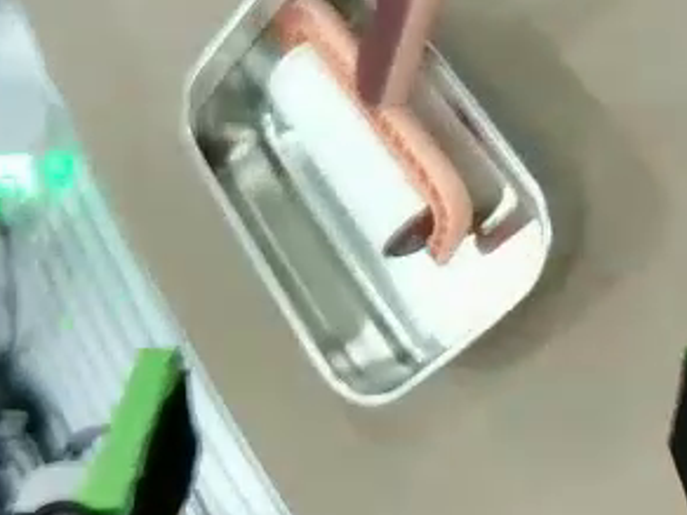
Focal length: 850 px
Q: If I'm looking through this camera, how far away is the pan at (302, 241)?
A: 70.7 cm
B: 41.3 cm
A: B
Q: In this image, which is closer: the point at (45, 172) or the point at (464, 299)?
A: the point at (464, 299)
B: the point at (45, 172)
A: A
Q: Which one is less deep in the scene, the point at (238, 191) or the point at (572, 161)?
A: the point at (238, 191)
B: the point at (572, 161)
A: B
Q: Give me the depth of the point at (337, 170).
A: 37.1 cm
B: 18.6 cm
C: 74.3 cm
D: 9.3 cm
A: A
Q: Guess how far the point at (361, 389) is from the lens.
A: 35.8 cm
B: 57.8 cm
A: A
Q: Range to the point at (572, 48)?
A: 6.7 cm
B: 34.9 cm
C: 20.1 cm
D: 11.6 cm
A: B
